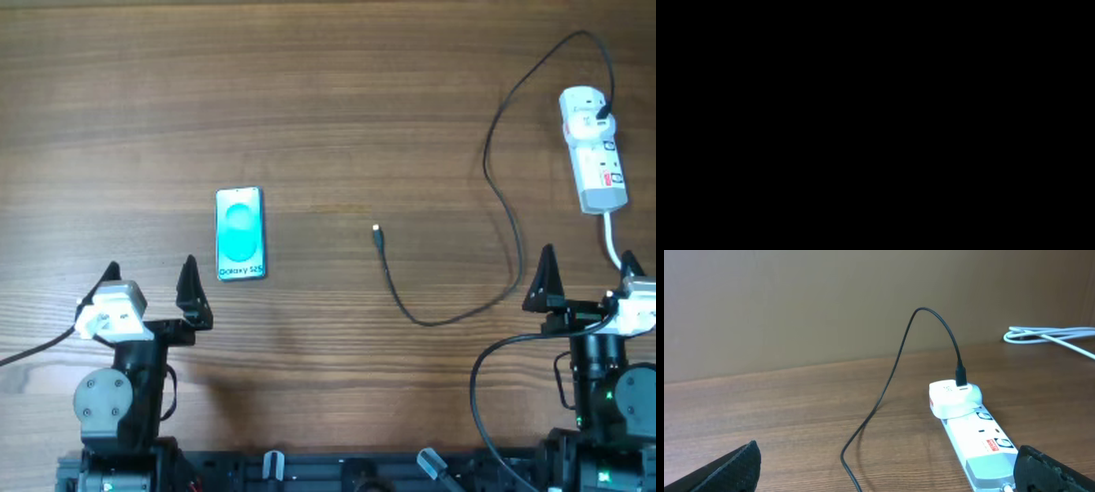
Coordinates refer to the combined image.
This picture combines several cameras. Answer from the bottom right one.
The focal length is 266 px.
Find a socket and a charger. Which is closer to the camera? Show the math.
Socket: at (976, 439), depth ≈ 32.1 cm
Charger: at (955, 400), depth ≈ 35.3 cm
Comparison: 32.1 < 35.3
Closer to the camera: socket
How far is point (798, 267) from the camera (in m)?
0.55
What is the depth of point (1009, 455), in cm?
29.4
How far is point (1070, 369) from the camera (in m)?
0.48
